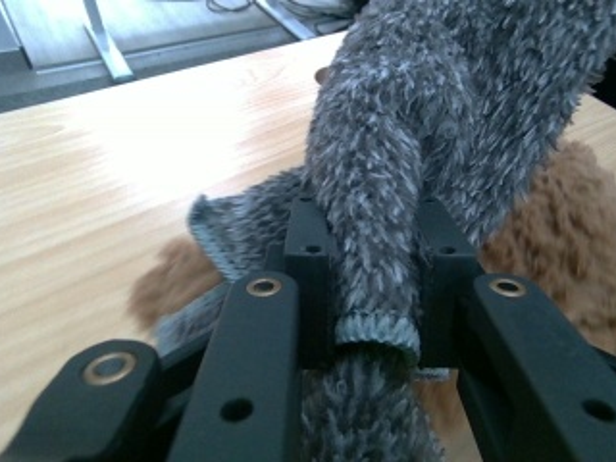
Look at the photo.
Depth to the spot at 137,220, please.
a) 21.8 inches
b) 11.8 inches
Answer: b) 11.8 inches
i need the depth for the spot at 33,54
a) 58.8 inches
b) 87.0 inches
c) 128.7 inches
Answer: a) 58.8 inches
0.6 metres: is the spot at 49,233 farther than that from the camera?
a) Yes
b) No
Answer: b) No
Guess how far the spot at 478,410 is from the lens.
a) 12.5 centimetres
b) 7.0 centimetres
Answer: b) 7.0 centimetres
